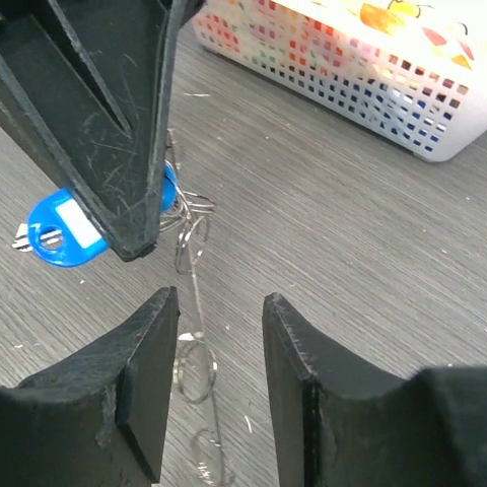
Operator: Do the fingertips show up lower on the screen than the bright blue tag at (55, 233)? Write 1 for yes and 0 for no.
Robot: 1
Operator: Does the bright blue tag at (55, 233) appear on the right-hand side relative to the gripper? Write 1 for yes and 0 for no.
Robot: 0
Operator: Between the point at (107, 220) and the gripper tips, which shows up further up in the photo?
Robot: the point at (107, 220)
